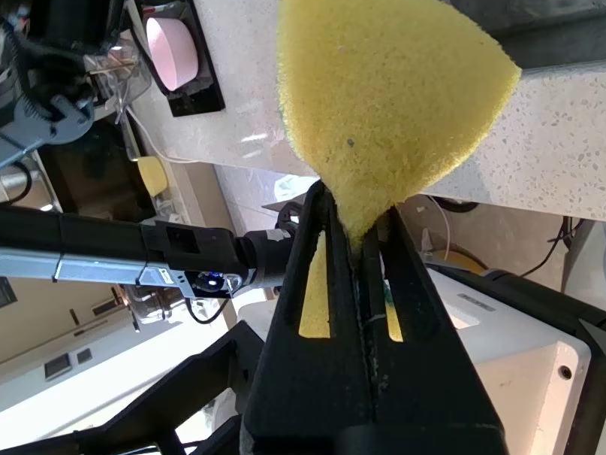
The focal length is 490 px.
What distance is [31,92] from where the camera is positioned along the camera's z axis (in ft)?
1.209

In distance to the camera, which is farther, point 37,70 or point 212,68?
point 212,68

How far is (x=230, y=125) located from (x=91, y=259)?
0.404 meters

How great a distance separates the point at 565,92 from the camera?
30.5 centimetres

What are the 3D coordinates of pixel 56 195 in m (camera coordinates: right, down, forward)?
(-0.738, -0.097, 1.432)

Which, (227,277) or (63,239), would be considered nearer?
(63,239)

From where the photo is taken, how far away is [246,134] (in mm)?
797

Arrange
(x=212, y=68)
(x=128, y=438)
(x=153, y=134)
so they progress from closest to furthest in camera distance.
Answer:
1. (x=128, y=438)
2. (x=212, y=68)
3. (x=153, y=134)

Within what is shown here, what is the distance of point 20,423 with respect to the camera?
11.283 feet

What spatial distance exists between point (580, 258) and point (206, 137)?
2.852ft

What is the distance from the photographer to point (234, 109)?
2.641 ft

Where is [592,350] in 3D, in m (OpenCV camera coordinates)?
(0.244, 0.103, 0.406)

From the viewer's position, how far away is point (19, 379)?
372.3cm

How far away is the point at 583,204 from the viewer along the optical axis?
12.89 inches

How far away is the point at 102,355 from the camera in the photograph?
3.777 metres

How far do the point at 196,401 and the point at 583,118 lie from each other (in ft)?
1.100

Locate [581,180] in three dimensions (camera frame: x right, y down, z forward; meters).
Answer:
(0.187, -0.031, 0.322)

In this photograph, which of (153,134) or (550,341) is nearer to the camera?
(550,341)

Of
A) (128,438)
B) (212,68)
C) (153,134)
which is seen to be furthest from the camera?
(153,134)

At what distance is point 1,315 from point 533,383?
4.256 meters

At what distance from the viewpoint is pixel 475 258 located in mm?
1637

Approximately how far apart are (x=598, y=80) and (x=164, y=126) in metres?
1.091

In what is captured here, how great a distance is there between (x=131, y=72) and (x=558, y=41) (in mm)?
987
